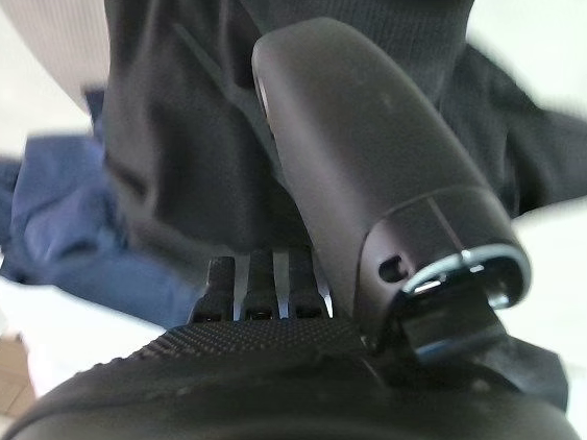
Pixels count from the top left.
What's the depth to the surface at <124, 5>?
0.158m
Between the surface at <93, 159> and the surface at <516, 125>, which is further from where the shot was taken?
the surface at <93, 159>
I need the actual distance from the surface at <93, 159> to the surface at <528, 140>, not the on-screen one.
0.291m
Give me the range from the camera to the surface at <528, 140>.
0.188m
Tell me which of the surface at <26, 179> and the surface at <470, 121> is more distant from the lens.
the surface at <26, 179>
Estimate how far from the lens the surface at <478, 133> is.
0.180m
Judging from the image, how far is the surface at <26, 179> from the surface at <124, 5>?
0.165m
